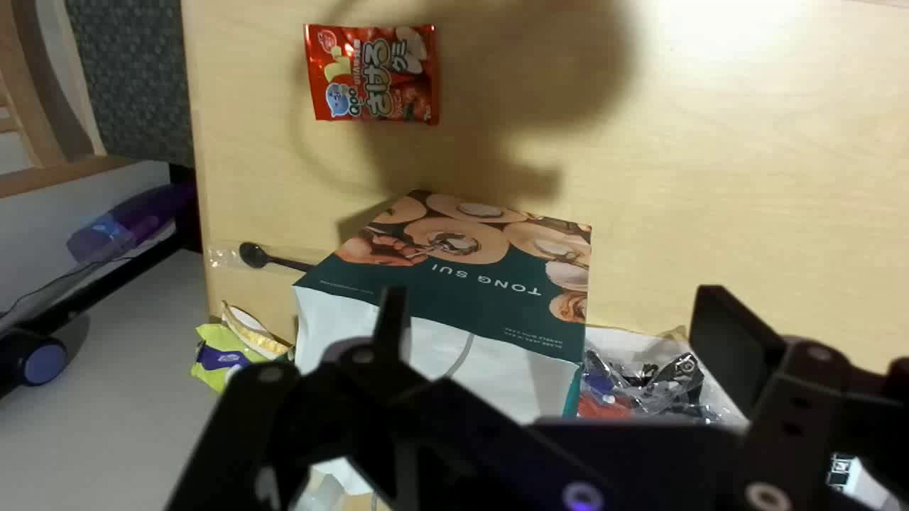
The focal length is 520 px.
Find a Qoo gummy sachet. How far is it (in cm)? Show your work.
Position in the image: (374, 74)
Edge pixels: (307, 74), (437, 74)
Span in pixels = 437 − 307 = 130 px
Physical span ≈ 14.7 cm
Distance = focal length × physical span / span in pixels = 520 × 14.7 / 130 = 58.8 cm
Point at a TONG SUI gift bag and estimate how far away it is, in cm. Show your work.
Position in the image: (440, 297)
Edge pixels: (311, 270), (584, 330)
Span in pixels = √((584 − 311)² + (330 − 270)²) = 280 px
Physical span ≈ 21.1 cm
Distance = focal length × physical span / span in pixels = 520 × 21.1 / 280 = 39.2 cm
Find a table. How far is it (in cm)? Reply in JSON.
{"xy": [710, 185], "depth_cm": 53.2}
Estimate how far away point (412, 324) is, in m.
0.36
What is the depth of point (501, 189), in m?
0.59
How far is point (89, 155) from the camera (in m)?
1.20
